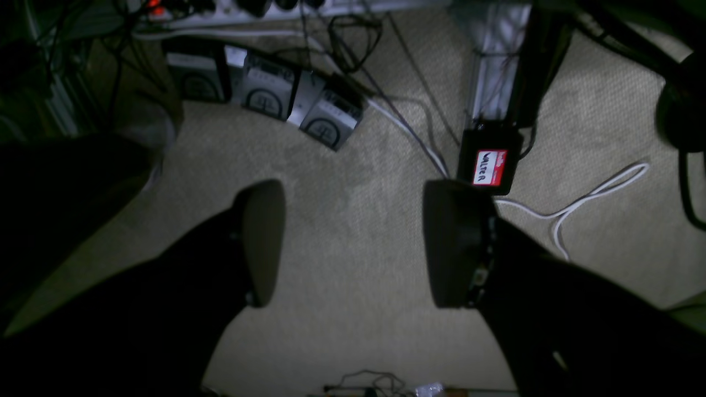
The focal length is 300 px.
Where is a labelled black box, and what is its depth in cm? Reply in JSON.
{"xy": [490, 166], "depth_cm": 47.8}
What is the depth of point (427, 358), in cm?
90.0
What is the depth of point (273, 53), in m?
0.480
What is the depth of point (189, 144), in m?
0.609
